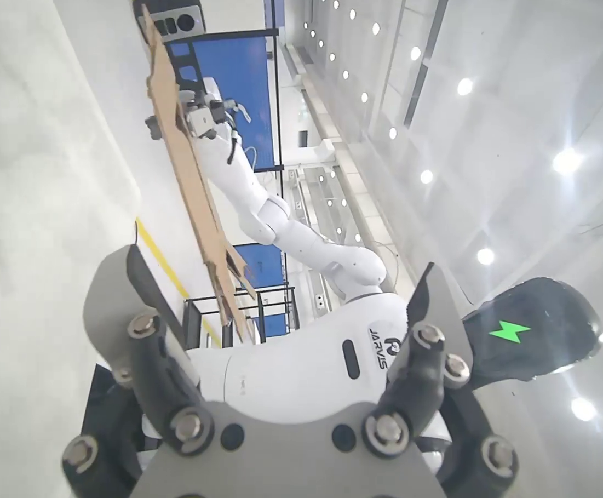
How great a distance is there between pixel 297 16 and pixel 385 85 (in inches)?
119.55

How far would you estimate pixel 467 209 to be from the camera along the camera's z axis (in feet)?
12.943

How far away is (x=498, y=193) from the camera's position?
356.0cm

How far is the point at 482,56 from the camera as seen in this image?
10.815 feet

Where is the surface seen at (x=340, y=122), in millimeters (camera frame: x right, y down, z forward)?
(938, -3039, 6342)

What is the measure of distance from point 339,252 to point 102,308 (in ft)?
1.978

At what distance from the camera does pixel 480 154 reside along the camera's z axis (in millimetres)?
3661

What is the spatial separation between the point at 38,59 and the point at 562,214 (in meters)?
4.280

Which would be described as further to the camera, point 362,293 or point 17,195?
point 362,293

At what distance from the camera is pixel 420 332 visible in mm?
83

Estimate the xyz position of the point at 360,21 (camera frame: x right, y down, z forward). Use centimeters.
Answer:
(114.6, -442.0, 497.2)

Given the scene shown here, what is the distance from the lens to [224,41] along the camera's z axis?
94.31 inches

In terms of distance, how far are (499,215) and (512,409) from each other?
2.592 metres

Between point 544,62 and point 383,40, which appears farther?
point 383,40

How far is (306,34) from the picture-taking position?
20.552 feet

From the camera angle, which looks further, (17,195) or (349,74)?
(349,74)

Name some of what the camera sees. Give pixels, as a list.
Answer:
- carton [187,177]

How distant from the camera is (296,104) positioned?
20.446ft
